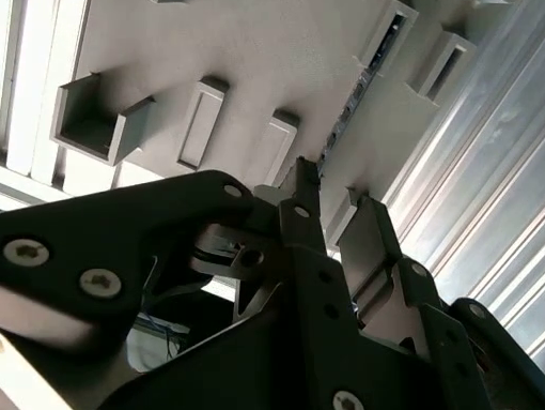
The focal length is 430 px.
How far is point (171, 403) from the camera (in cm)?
6.1
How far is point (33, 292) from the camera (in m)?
0.06
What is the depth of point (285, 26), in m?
0.24
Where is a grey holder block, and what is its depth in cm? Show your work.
Position in the image: (83, 127)
Opposite edges: (57, 101), (142, 135)
Span in pixels = sqrt((142 - 57)**2 + (135 - 101)**2) = 92 px
Physical span ~ 5.0 cm
Depth = focal length * physical span / span in pixels = 430 * 5.0 / 92 = 23.4 cm
